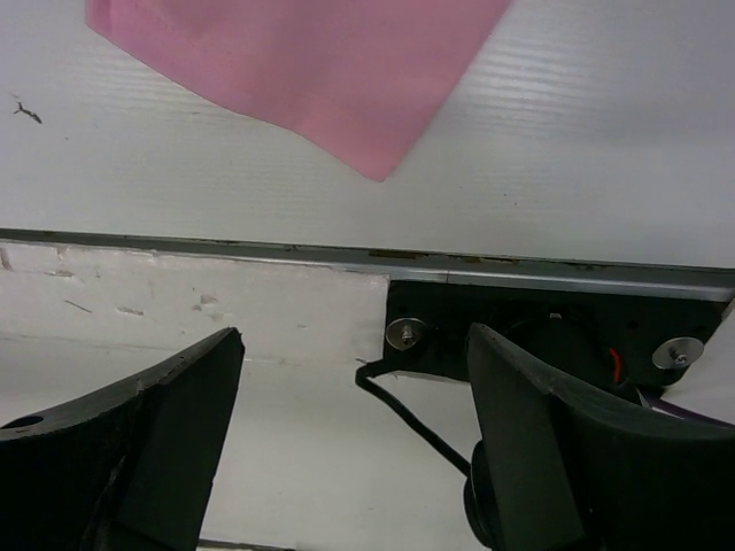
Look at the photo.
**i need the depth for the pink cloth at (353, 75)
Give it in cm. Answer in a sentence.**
Measured from the camera, the pink cloth at (353, 75) is 19.6 cm away.

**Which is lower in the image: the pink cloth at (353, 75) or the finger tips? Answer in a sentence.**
The finger tips are lower in the image.

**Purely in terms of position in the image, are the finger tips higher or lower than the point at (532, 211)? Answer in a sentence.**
The finger tips are lower in the image.

